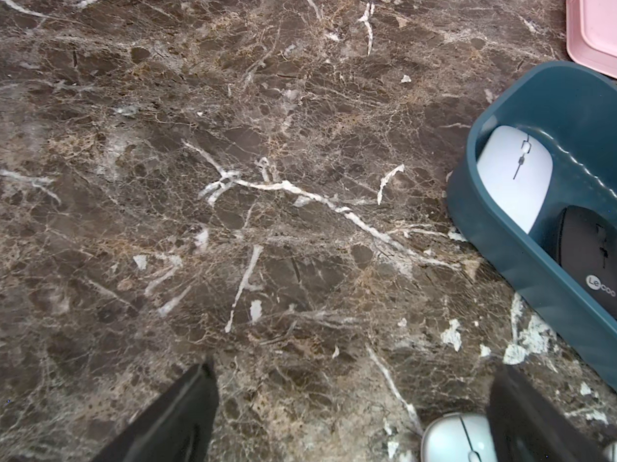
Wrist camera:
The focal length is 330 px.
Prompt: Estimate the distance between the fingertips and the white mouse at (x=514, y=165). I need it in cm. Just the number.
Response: 22.2

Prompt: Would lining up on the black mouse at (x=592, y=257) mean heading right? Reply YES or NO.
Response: YES

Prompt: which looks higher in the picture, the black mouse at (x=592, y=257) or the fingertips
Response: the black mouse at (x=592, y=257)

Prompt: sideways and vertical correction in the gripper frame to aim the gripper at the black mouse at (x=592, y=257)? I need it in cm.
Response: right by 17.4; down by 5.7

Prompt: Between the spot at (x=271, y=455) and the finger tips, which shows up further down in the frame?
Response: the spot at (x=271, y=455)

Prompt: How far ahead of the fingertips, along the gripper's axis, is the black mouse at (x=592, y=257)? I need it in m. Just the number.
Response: 0.130

